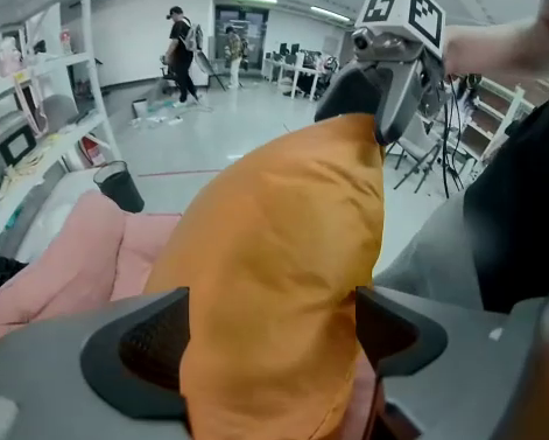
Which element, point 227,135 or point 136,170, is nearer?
point 136,170

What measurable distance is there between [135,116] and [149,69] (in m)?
1.854

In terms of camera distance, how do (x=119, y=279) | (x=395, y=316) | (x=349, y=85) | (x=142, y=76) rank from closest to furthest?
(x=395, y=316)
(x=349, y=85)
(x=119, y=279)
(x=142, y=76)

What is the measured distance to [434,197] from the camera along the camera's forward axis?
1.792m

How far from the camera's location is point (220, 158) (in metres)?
1.600

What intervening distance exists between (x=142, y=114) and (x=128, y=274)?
113.54 inches

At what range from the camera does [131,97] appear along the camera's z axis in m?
2.440

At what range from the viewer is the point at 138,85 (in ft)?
8.922

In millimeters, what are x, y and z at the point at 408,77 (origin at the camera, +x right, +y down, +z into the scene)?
(121, -125, 105)

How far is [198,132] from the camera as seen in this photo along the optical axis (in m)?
1.888

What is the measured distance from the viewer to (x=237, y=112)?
2420 mm

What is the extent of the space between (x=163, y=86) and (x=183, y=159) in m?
3.171

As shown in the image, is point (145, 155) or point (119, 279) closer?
point (119, 279)

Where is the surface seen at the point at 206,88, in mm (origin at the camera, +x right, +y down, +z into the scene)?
(-1601, -3068, 3321)

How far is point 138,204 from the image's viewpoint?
102.1 cm

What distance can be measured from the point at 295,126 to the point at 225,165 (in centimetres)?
139.4

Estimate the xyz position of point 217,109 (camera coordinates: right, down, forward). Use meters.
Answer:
(-0.936, -1.791, 2.460)

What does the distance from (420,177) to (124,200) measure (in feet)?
10.645

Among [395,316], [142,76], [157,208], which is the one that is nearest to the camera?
[395,316]

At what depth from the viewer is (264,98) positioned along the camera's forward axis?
3.126 m

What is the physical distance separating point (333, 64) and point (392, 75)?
481.9 centimetres

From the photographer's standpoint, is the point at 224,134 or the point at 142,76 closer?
the point at 224,134

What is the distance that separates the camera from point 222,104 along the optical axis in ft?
8.606
